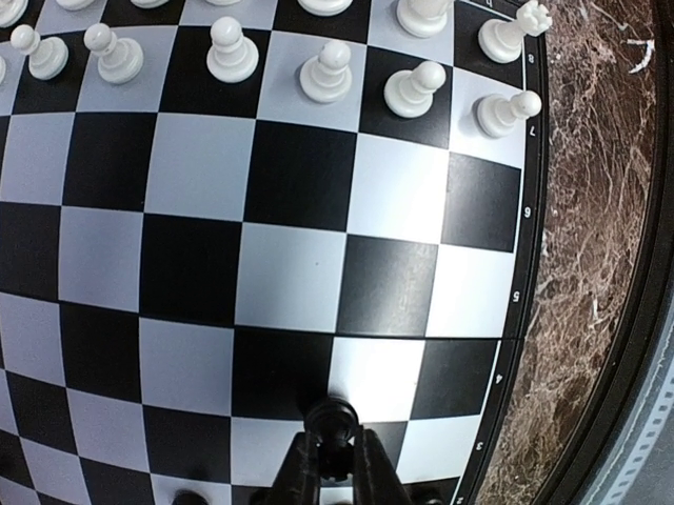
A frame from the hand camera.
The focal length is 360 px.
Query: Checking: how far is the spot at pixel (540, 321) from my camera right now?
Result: around 5.7 inches
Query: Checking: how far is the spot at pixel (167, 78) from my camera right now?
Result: around 3.8 inches
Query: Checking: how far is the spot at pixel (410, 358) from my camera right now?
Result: around 4.6 inches
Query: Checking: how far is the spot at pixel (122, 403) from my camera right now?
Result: around 4.1 inches
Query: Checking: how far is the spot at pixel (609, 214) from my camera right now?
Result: around 5.7 inches
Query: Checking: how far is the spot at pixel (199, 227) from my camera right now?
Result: around 4.1 inches
